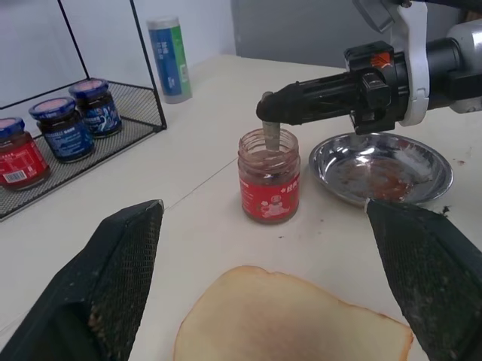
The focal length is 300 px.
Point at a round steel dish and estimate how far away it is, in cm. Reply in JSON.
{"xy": [382, 168], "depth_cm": 33.6}
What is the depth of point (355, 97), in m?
0.21
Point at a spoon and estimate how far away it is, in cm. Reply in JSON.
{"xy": [270, 138], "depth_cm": 26.4}
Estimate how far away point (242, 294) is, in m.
0.22
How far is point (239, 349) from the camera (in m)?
0.19
